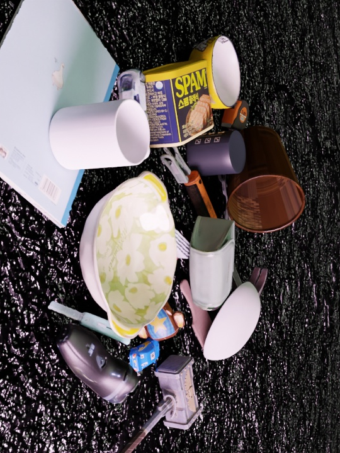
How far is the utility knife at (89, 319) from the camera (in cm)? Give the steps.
Edge pixels: (49, 304), (130, 339)
Actual size across the line of sight ≈ 11.1 cm
Apparent size = √((130 - 49)² + (339 - 304)²) = 88 px
Focal length ≈ 580 px
Depth = focal length · actual size / apparent size = 580 · 11.1 / 88 = 73.2 cm
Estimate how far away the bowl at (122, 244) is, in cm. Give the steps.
Edge pixels: (121, 182), (136, 336)
Actual size across the line of sight ≈ 20.0 cm
Apparent size = √((136 - 121)² + (336 - 182)²) = 155 px
Depth = focal length · actual size / apparent size = 580 · 20.0 / 155 = 74.8 cm
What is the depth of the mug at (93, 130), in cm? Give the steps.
Edge pixels: (48, 139), (149, 131)
Actual size across the line of sight ≈ 11.9 cm
Apparent size = √((149 - 48)² + (139 - 131)²) = 101 px
Depth = focal length · actual size / apparent size = 580 · 11.9 / 101 = 68.3 cm
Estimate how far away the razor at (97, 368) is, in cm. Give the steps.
Edge pixels: (60, 332), (129, 394)
Actual size across the line of sight ≈ 11.2 cm
Apparent size = √((129 - 60)² + (394 - 332)²) = 93 px
Depth = focal length · actual size / apparent size = 580 · 11.2 / 93 = 69.8 cm
